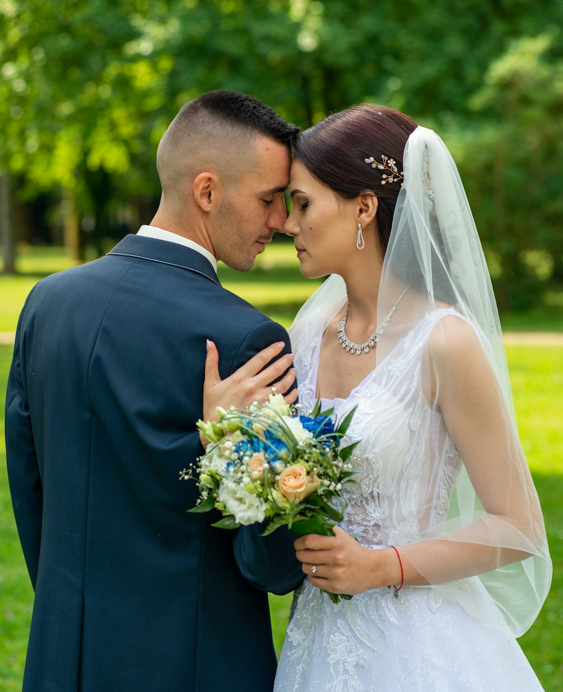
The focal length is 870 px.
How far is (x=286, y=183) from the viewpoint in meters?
3.12

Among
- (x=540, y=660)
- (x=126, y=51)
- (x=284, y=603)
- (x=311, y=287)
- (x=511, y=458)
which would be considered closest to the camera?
(x=511, y=458)

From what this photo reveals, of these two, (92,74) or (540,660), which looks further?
(92,74)

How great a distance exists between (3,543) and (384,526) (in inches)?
212

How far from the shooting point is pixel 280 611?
20.3ft

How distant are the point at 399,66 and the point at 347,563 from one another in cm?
1627

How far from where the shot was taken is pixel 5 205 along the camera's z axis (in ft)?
115

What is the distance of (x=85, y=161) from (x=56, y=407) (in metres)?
29.3

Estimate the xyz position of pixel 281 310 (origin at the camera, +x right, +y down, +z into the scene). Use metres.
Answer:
(-0.01, -0.84, 20.30)

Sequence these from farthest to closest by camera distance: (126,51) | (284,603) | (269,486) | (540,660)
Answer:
1. (126,51)
2. (284,603)
3. (540,660)
4. (269,486)

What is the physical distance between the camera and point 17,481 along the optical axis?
119 inches

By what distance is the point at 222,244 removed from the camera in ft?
9.55

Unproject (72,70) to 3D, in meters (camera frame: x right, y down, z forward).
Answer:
(-4.72, -6.24, 19.56)

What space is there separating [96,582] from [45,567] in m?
0.21

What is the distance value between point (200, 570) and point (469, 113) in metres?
17.2

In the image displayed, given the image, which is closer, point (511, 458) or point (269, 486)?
point (269, 486)

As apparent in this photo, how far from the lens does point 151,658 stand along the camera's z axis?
2.61m

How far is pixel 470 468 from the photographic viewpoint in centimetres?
284

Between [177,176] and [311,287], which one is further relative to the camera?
[311,287]

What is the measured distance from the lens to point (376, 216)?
315 cm

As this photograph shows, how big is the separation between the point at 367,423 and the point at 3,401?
9.93m

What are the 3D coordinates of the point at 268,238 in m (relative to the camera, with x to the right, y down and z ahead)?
(-0.05, -0.39, 3.12)

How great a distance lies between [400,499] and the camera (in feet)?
9.63
